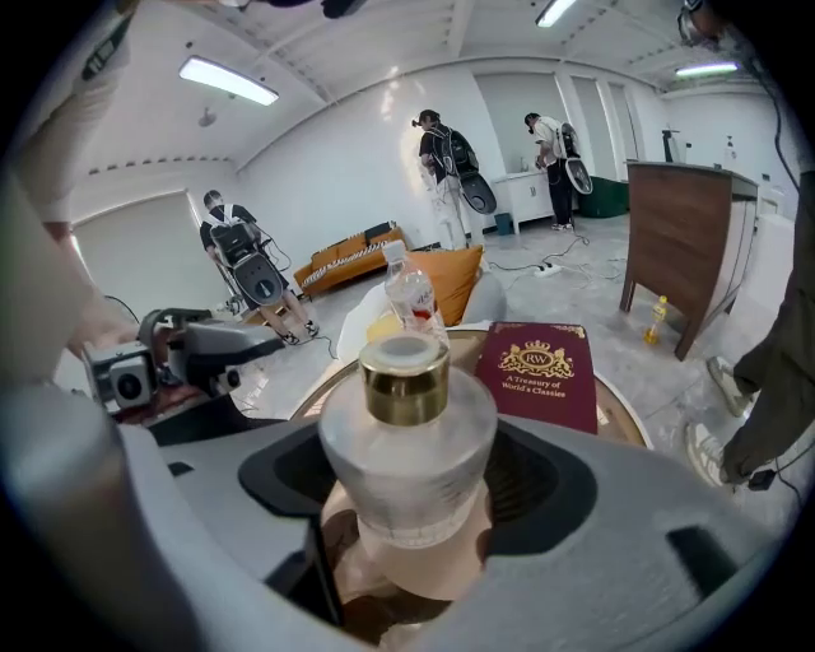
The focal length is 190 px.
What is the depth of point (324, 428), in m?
0.07
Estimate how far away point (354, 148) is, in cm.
226.8
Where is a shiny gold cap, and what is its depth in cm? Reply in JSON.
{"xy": [406, 378], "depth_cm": 5.9}
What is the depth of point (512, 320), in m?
1.06
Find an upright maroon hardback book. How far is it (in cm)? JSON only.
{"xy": [539, 371], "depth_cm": 22.2}
